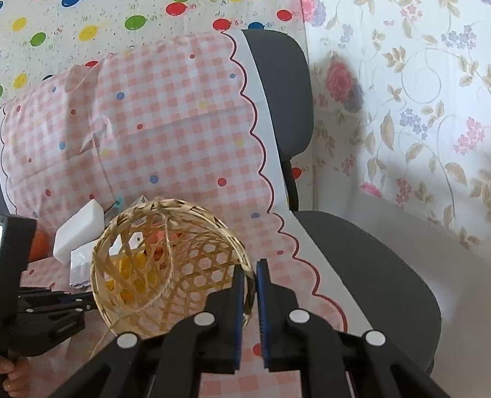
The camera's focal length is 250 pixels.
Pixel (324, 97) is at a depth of 24.9 in.
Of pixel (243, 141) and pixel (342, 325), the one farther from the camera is pixel (243, 141).
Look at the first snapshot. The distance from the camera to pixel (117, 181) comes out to 15.3 in.
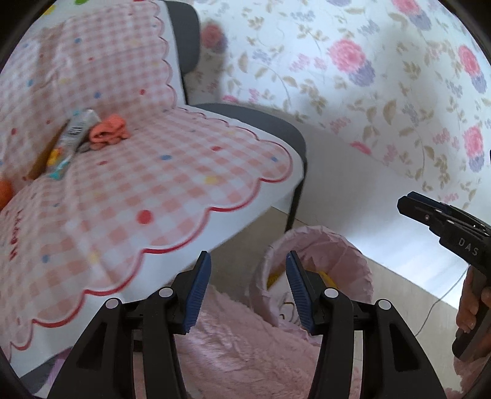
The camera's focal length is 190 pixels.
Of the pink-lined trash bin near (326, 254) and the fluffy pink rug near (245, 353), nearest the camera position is the fluffy pink rug.
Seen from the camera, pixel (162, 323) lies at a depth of 2.2 in.
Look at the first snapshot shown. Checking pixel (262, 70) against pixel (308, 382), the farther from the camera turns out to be pixel (262, 70).
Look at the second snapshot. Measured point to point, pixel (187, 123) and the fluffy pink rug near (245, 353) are 15.4 in apart.
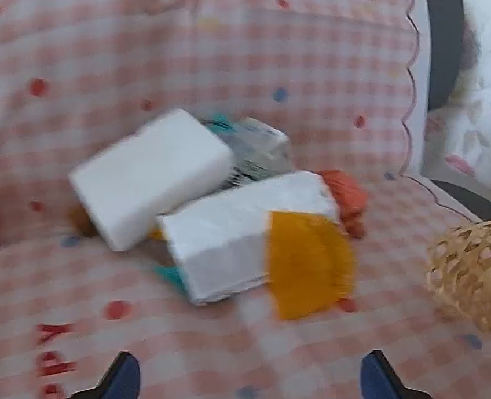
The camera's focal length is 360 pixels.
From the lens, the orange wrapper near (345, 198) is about 11.4 in away.
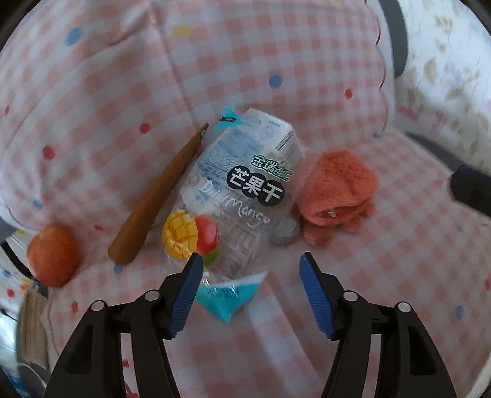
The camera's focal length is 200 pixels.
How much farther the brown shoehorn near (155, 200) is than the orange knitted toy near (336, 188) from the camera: 1.1 in.
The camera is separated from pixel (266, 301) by 4.6 in.
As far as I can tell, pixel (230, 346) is 3.9 in from the camera.
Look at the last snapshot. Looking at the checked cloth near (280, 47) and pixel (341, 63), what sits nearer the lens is the checked cloth near (280, 47).
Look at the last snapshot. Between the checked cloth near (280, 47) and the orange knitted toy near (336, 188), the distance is 5.6 in.
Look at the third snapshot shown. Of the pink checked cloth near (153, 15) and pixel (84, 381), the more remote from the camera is the pink checked cloth near (153, 15).
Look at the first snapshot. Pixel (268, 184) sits 16.9 in from the camera.
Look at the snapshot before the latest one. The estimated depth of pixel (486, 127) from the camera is 22.4 in.
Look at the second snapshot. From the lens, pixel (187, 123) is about 13.2 in away.
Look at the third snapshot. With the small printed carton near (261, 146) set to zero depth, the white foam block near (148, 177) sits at -2.5 in.
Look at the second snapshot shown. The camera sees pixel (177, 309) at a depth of 2.6 in.
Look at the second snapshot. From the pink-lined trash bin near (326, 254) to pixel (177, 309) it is 17.7 in.
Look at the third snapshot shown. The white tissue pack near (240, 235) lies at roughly 9.1 in from the camera.
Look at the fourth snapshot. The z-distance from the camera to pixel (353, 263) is 4.9 in.
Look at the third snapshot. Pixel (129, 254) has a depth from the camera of 9.6 in.
